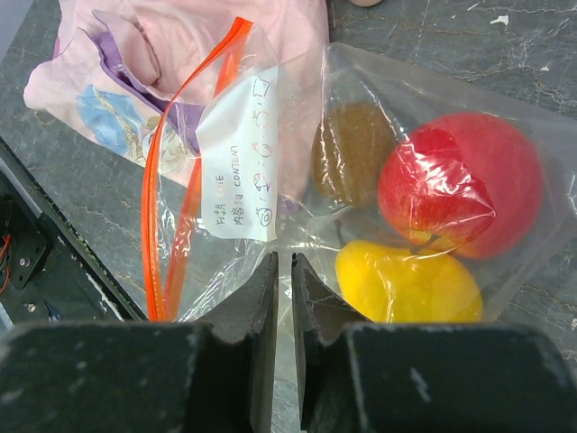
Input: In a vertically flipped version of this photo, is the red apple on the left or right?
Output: right
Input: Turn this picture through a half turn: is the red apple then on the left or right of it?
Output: left
